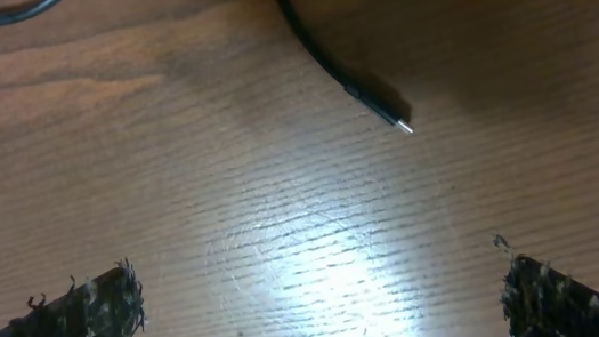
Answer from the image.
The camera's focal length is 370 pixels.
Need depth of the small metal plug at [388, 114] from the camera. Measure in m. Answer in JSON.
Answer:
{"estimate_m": 0.150}
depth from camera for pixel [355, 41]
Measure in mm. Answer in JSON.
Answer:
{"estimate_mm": 147}
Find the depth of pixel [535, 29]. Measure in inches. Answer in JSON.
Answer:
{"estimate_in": 5.4}
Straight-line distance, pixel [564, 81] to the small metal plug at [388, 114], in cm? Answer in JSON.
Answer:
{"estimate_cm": 7.0}
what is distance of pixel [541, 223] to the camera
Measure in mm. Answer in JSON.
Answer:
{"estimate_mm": 157}
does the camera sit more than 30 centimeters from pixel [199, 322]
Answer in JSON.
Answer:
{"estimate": false}
